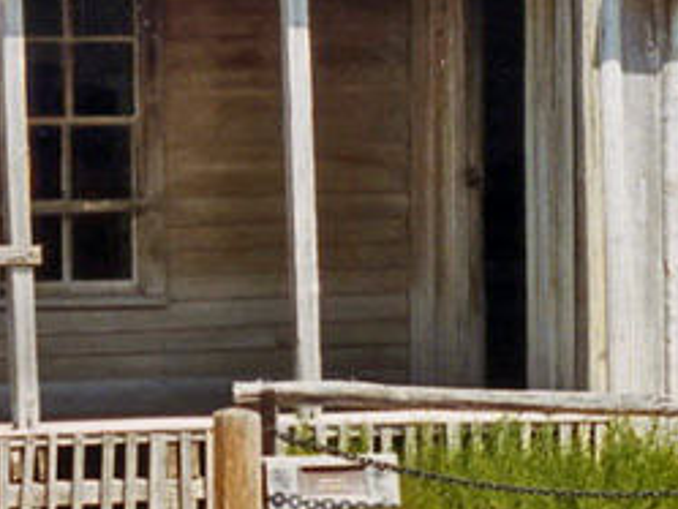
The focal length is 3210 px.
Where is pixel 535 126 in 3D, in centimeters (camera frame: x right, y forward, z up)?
(79, 1319, 52)

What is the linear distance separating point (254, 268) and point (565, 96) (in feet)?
6.26

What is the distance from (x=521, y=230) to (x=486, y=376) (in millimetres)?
712

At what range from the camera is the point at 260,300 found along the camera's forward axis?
1416 cm

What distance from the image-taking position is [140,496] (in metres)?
12.2

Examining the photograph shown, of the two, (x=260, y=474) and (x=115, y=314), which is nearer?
(x=260, y=474)

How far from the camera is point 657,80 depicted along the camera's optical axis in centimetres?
1282

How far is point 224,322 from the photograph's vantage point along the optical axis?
1411cm

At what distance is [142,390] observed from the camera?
13919 mm

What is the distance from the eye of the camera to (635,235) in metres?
12.8

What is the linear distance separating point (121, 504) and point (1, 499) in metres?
0.78

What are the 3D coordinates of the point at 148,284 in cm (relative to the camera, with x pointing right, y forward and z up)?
(-83, 1395, -13)

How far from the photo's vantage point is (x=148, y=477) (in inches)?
485

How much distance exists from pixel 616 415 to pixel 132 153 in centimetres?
313

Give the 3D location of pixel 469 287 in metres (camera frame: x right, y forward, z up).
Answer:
(0.55, 13.82, -0.14)

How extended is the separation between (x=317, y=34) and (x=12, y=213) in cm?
265

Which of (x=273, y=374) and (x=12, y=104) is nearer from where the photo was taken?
(x=12, y=104)

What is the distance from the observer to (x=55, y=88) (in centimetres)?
1389

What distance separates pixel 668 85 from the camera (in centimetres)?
1281

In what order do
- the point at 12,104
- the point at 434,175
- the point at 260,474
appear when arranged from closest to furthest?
1. the point at 260,474
2. the point at 12,104
3. the point at 434,175

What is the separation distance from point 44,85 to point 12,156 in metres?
1.98

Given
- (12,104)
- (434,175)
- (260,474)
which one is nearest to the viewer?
(260,474)

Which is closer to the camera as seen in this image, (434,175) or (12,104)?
(12,104)
